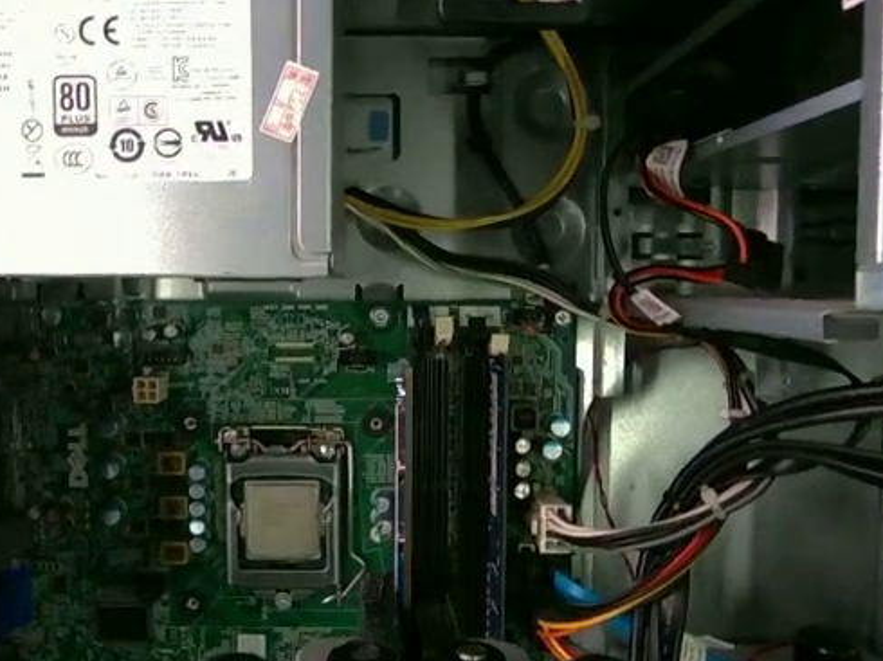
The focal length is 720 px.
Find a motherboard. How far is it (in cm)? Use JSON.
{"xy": [208, 454], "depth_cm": 28.8}
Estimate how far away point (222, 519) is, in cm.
28.8
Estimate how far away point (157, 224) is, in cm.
14.3
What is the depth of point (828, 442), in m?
0.226
